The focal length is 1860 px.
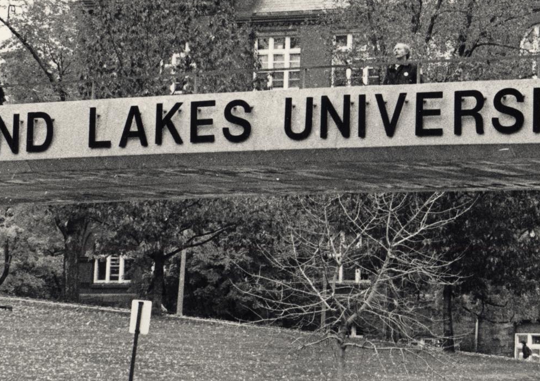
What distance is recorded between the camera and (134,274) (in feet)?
260

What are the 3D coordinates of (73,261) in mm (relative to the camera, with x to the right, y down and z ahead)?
(-6915, 2488, 66100)

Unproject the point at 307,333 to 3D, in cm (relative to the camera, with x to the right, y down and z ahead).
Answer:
(107, 398, 5218)

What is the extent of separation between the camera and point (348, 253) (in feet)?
158

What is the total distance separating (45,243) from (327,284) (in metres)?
25.5

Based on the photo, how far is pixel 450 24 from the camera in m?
53.8

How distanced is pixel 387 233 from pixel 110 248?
1704 centimetres

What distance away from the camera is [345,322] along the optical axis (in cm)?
4181

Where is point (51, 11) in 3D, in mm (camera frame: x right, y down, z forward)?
(-8184, -6699, 70061)

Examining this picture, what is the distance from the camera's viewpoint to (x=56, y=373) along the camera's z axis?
4198 centimetres

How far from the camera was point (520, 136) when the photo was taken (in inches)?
943

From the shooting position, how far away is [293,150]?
25642 millimetres

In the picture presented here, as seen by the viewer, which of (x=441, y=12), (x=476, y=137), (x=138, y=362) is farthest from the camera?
(x=441, y=12)

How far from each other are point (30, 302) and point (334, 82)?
11.5 m

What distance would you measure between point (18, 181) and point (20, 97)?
3782 cm

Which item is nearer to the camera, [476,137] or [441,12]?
[476,137]

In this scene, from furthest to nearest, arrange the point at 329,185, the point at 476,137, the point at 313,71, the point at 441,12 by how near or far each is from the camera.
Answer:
the point at 313,71 > the point at 441,12 > the point at 329,185 > the point at 476,137

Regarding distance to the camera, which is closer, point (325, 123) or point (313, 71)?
point (325, 123)

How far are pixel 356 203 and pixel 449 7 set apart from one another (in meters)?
8.72

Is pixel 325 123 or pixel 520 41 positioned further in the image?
pixel 520 41

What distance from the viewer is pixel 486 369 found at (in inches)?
2039

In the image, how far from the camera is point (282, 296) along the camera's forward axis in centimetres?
5143

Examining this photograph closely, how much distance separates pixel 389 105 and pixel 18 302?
3347 cm
